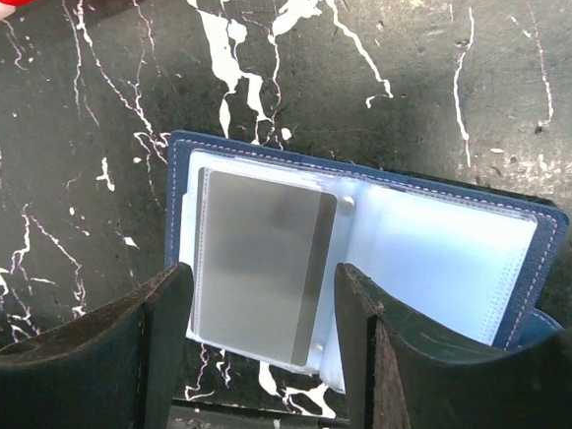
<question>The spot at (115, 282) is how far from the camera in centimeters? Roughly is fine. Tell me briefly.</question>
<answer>The camera is 22 centimetres from the spot at (115, 282).</answer>
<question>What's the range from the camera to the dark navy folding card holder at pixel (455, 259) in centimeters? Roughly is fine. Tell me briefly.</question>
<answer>16 centimetres or so.</answer>
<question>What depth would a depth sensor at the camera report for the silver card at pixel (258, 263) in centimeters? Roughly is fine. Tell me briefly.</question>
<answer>Estimated at 18 centimetres.</answer>
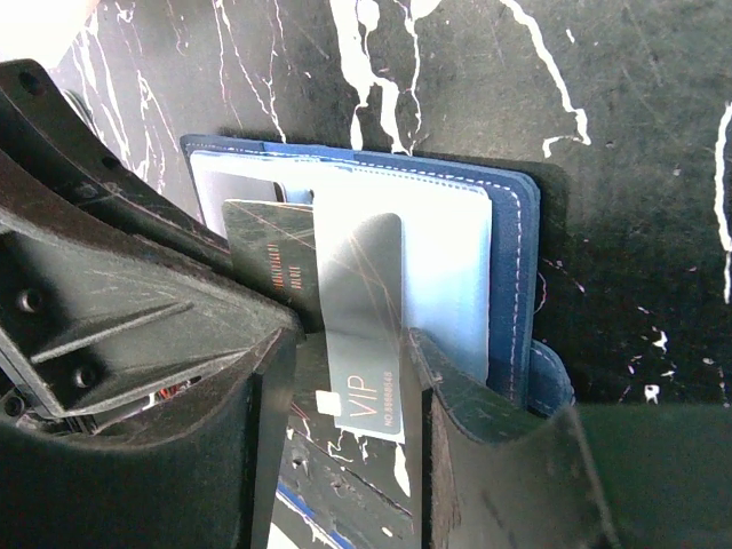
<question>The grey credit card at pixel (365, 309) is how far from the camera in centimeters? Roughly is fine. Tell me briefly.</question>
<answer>The camera is 15 centimetres from the grey credit card at pixel (365, 309).</answer>
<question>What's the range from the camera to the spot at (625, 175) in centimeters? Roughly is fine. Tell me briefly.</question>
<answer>9 centimetres or so.</answer>
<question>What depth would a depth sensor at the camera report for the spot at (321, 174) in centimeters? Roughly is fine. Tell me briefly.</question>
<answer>Estimated at 15 centimetres.</answer>
